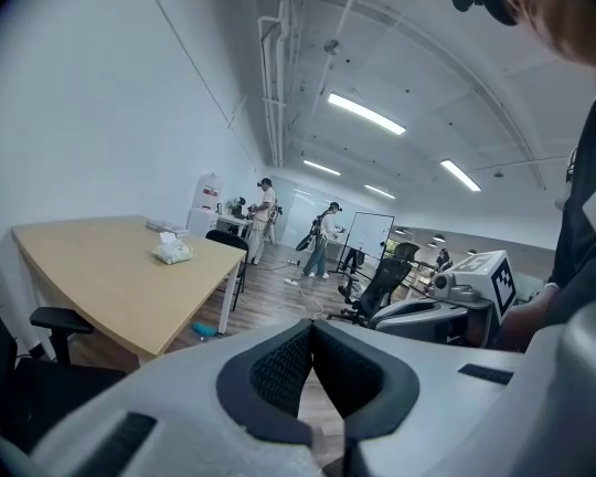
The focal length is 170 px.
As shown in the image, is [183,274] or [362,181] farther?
[362,181]

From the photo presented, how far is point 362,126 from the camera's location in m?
3.441

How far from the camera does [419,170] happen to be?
163.41 inches

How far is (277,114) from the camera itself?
2.679 metres

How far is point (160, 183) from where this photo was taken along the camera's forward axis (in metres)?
1.300

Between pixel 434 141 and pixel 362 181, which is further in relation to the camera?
pixel 362 181

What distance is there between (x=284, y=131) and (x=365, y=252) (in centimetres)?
332.5

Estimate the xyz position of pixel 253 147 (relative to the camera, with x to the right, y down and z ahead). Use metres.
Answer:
(-1.065, -2.123, 3.572)

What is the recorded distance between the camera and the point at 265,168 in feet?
16.922

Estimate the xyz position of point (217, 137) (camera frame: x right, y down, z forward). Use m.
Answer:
(-1.123, -1.389, 1.998)

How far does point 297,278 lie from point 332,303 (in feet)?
2.961

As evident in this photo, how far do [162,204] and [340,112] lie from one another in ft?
12.849

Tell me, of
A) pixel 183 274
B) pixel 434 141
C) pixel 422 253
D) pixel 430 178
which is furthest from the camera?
pixel 422 253

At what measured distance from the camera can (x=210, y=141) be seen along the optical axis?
187.0 centimetres

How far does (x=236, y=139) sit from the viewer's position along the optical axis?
259.1 cm

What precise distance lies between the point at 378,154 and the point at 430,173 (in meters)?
1.772

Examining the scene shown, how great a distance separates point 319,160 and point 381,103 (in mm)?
2836

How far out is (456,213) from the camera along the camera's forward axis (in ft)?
12.679

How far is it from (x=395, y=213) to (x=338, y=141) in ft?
10.428

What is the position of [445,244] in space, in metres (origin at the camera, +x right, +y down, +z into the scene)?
(5.083, 0.219, 4.555)

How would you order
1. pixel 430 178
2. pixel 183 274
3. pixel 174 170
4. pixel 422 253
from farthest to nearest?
pixel 422 253 → pixel 430 178 → pixel 174 170 → pixel 183 274

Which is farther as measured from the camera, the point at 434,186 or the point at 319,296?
the point at 434,186

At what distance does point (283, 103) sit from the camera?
7.149ft
